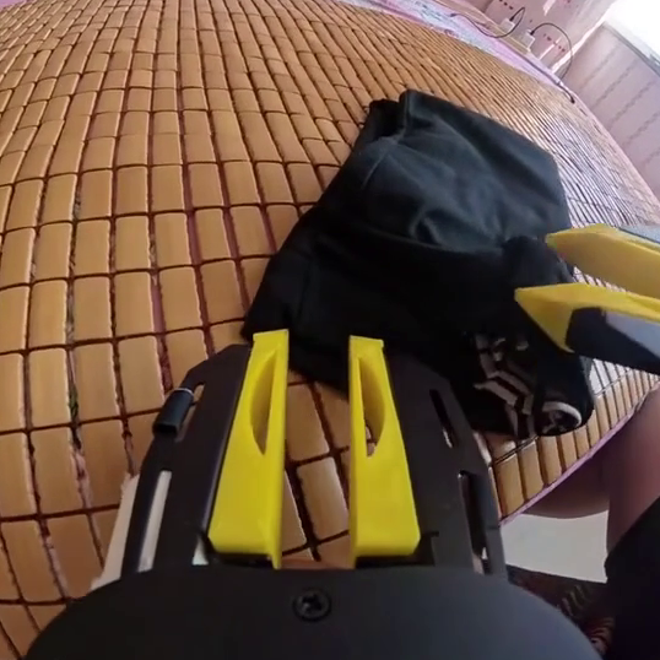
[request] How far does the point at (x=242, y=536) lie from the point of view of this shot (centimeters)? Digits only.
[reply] 5.9
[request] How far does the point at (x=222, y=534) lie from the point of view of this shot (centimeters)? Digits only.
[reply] 6.0
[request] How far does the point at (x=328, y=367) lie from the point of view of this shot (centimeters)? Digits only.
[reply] 17.1
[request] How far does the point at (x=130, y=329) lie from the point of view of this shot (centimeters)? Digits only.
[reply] 15.1
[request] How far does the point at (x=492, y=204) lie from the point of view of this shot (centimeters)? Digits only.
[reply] 27.0
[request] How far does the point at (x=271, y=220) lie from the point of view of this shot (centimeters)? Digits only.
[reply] 20.4
